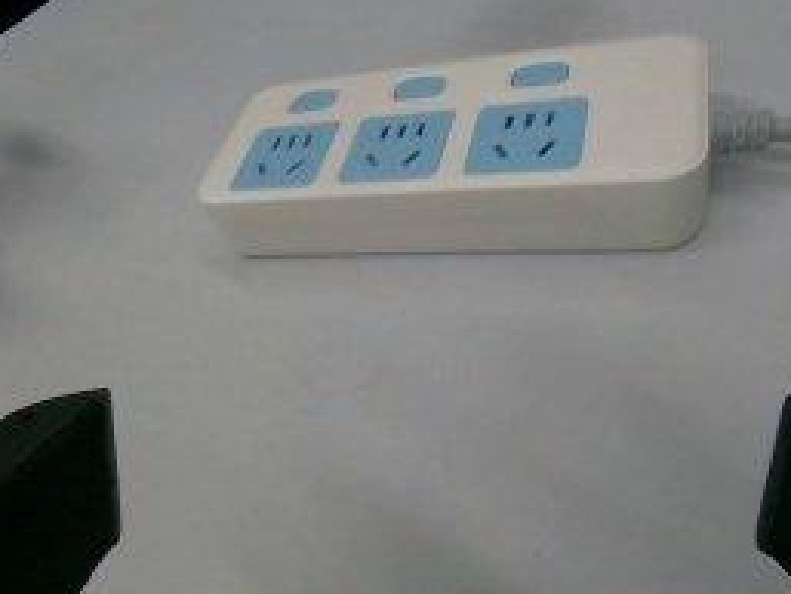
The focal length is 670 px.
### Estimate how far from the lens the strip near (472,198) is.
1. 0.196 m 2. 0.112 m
1

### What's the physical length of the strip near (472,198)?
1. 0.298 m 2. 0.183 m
2

